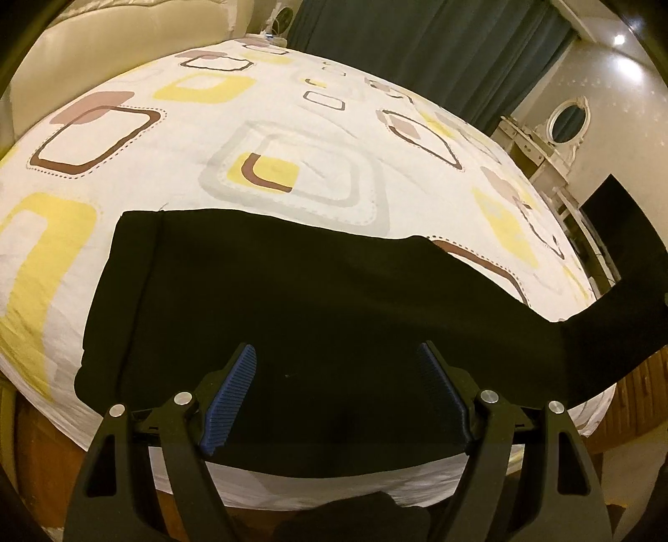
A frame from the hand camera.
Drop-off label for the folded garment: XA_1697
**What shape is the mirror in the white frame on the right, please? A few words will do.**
Oval

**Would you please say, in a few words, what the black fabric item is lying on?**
On the bed

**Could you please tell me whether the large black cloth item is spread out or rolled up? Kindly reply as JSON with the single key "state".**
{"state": "spread out"}

**Is the spot at [290, 333] nearer than 9 cm to the camera or not? Return a boolean.**
False

**please estimate depth for the spot at [349, 463]**
About 13.2 cm.

**At what distance from the camera does the black fabric pants at [292, 300] appear?**
About 16.9 cm.

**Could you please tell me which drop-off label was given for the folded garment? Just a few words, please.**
XA_1697

